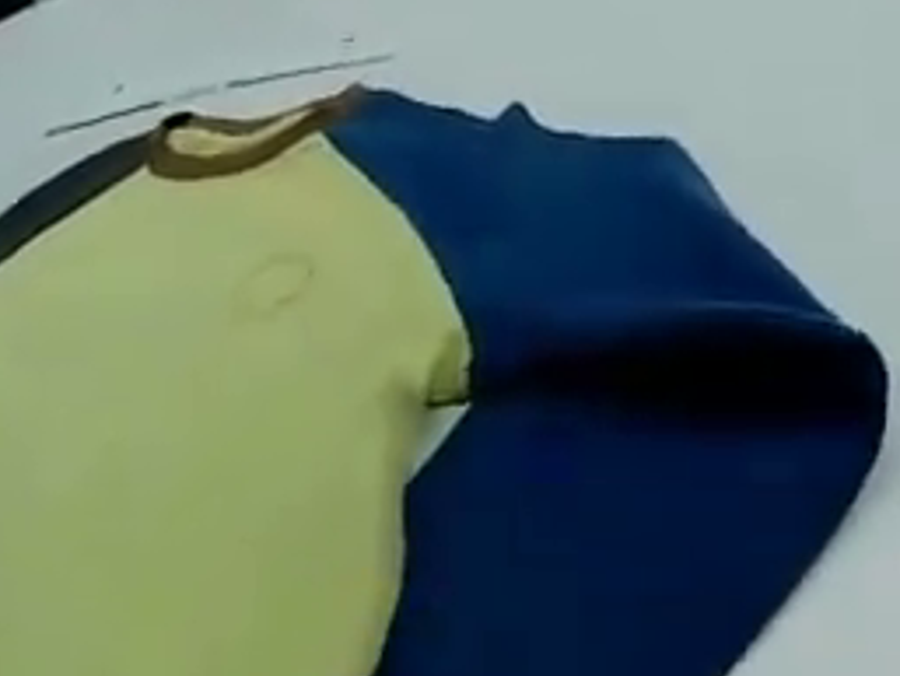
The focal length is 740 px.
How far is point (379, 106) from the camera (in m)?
0.346
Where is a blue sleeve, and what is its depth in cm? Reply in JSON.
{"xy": [667, 446], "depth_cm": 19.3}
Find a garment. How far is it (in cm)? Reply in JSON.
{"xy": [127, 534], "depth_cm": 19.5}
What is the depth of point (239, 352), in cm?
24.0
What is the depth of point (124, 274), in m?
0.286
